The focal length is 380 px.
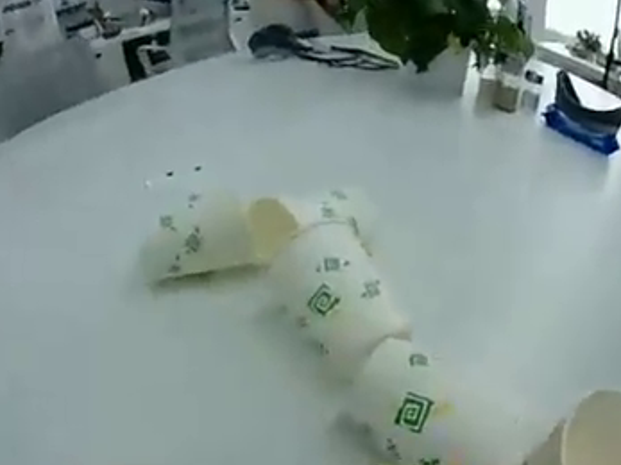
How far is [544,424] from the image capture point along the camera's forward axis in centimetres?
19.9

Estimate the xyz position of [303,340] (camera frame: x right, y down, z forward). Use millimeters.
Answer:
(-4, 74, 254)

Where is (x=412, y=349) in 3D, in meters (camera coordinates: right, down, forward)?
(0.054, 0.059, 0.187)

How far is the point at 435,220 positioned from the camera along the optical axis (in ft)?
1.214

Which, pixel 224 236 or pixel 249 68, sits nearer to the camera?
pixel 224 236

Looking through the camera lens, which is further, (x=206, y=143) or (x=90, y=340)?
(x=206, y=143)

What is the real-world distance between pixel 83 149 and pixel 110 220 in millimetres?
267

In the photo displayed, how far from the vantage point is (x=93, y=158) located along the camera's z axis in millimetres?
507

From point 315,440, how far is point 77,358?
0.184 meters

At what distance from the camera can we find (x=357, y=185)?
0.420 metres

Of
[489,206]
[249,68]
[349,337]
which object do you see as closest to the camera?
[349,337]

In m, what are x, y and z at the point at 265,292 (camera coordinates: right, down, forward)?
(-0.035, 0.046, 0.290)

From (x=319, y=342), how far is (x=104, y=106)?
2.564 feet

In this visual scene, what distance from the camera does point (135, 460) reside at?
177mm

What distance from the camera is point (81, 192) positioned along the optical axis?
42.5cm

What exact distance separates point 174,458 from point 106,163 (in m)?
0.439

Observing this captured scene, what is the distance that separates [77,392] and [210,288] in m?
0.132

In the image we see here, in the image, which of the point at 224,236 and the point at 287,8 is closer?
the point at 224,236

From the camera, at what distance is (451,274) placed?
12.22 inches

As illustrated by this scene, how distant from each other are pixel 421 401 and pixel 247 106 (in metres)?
0.583

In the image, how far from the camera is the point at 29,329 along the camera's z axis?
0.250 m

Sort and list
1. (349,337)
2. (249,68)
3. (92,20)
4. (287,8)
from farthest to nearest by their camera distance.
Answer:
(92,20) → (287,8) → (249,68) → (349,337)

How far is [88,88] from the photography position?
0.805 m
